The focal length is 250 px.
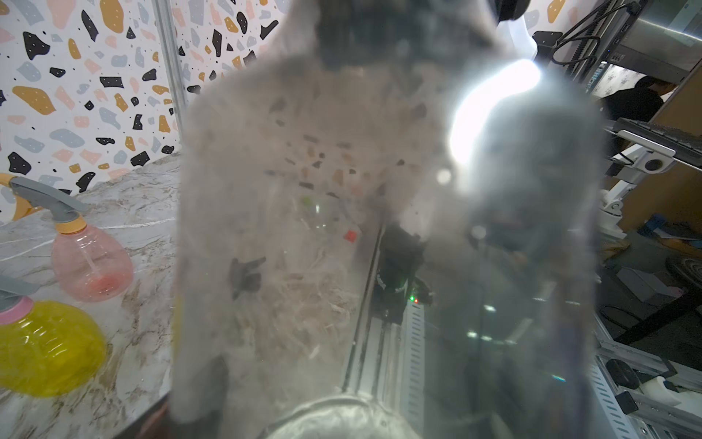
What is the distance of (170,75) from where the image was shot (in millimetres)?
747

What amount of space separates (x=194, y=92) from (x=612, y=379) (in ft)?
4.311

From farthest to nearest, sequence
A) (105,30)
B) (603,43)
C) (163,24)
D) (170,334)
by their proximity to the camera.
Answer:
(163,24), (105,30), (603,43), (170,334)

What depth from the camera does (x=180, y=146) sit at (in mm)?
849

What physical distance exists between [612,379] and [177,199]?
1.071 meters

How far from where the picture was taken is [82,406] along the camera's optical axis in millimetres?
308

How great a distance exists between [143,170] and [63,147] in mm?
154

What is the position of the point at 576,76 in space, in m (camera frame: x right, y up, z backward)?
(0.508, 0.316, -0.542)

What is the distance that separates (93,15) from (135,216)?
42.7cm

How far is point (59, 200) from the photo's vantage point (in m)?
0.327

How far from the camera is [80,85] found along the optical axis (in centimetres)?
55.7

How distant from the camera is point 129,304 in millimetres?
413

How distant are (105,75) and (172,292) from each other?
1.821ft

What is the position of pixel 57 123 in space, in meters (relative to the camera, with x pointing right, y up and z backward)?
(-0.635, 0.218, -0.539)

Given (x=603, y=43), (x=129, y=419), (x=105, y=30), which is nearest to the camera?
(x=129, y=419)

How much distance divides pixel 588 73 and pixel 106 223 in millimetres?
1081

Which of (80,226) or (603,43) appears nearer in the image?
(80,226)

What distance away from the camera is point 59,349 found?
0.286 metres

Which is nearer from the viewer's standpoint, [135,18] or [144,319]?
[144,319]

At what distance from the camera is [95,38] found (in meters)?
0.564

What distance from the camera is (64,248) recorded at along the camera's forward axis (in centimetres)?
34.8

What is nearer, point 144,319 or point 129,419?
point 129,419

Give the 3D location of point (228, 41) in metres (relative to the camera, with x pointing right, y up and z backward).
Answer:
(-0.343, 0.510, -0.711)
